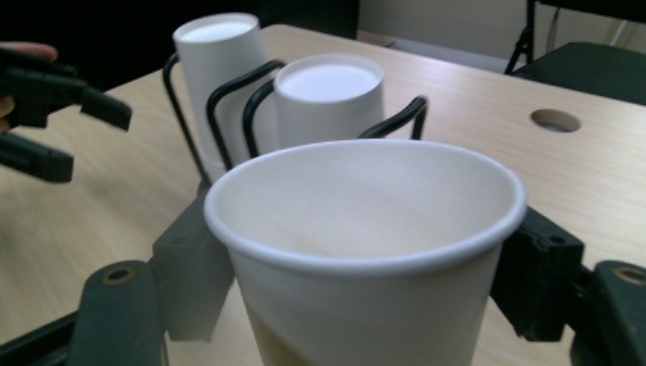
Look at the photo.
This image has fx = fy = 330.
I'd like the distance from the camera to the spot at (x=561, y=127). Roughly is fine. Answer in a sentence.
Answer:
I'd say 15 in.
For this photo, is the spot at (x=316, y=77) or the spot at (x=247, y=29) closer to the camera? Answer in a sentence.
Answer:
The spot at (x=316, y=77) is closest.
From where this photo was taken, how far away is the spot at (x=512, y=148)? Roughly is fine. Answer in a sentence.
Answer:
Its depth is about 13 in.
